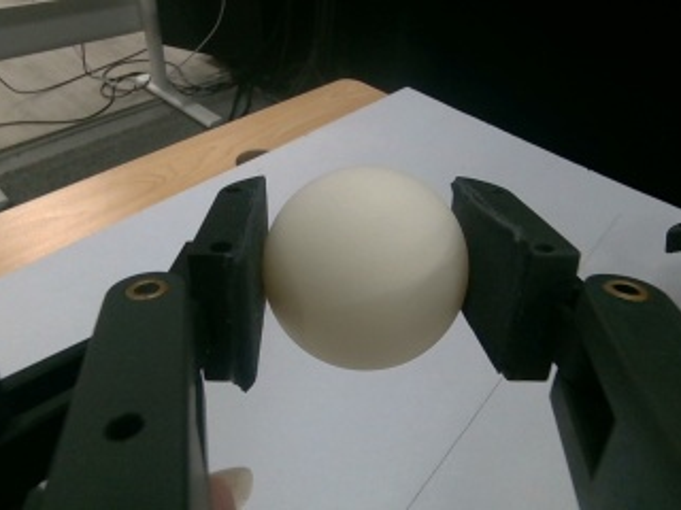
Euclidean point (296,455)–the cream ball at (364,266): 7.8 inches
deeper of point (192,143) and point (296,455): point (192,143)
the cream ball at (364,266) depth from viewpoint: 3.6 inches
